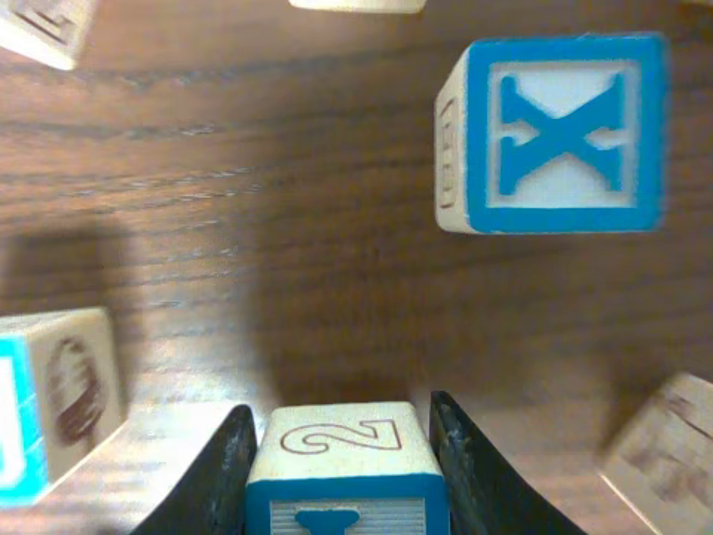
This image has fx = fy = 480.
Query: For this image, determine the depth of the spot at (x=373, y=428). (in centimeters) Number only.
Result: 8.8
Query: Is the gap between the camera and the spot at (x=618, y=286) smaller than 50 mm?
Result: nope
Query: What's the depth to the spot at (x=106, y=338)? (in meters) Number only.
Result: 0.108
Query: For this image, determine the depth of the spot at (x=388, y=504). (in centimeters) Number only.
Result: 6.9
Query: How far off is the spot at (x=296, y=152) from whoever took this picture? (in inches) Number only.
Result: 4.2
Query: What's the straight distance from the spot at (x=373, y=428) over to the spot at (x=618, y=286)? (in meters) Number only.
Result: 0.064
